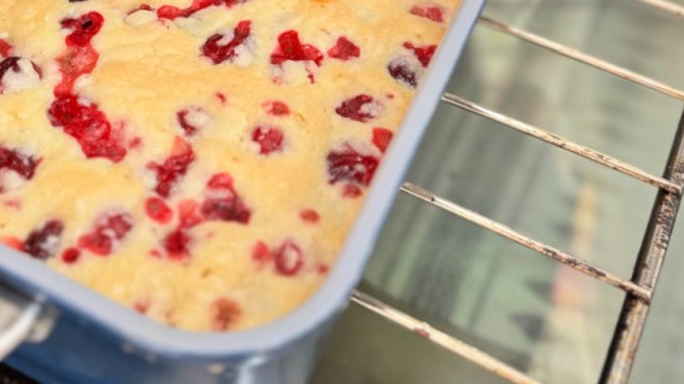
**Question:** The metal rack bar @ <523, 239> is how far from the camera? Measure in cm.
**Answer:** about 48.5 centimeters

